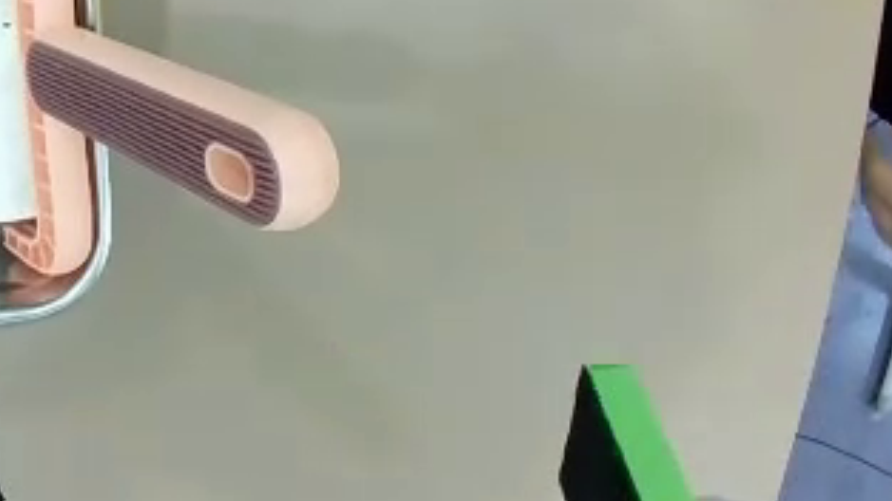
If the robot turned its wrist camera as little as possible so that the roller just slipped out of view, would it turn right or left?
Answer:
Right.
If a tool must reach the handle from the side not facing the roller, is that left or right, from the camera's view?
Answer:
Right.
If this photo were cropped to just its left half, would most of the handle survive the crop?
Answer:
Yes.
